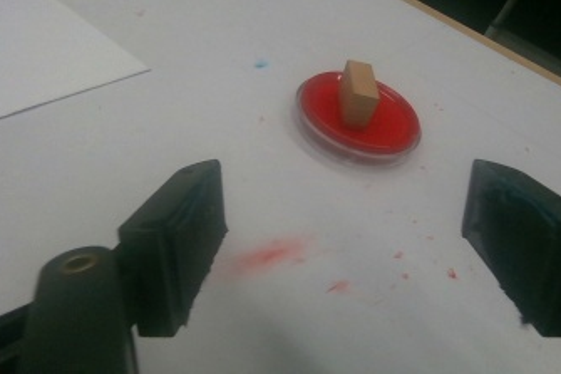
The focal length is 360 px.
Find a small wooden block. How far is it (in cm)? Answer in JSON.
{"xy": [359, 94], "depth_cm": 18.9}
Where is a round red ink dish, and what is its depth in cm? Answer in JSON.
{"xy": [397, 126], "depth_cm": 21.9}
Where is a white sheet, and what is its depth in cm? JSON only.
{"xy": [20, 51], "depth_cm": 19.9}
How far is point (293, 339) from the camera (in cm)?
13.3
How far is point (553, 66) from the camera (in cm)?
144.2
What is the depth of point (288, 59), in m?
0.270
